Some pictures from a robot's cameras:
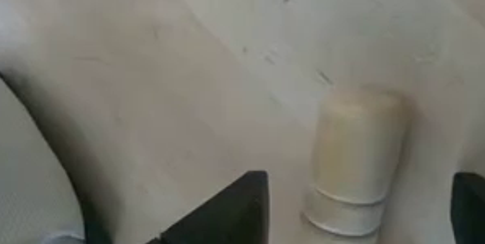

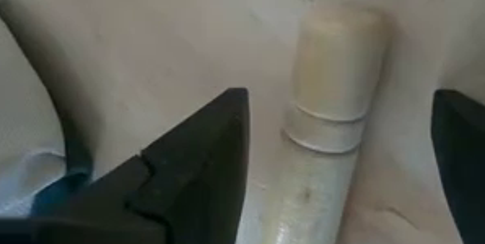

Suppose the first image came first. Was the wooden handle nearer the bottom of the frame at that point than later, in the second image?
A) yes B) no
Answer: A
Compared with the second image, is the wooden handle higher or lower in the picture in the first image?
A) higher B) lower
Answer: B
